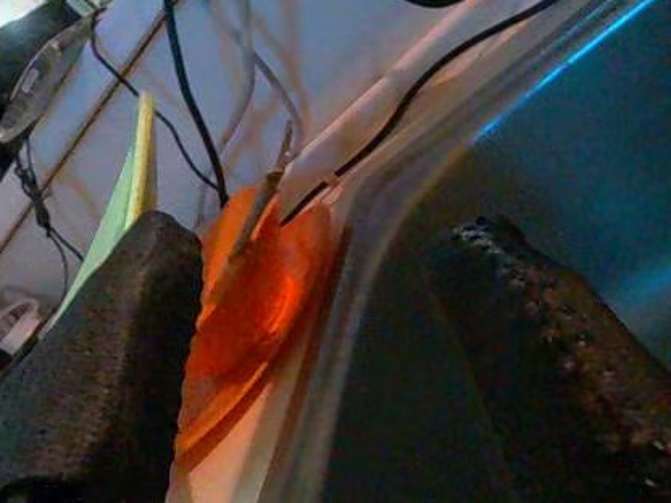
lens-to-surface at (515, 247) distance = 89 millimeters
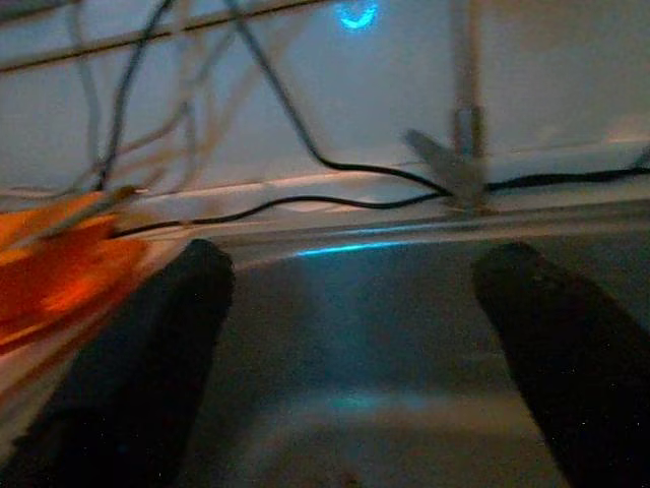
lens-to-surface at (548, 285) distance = 77 millimeters
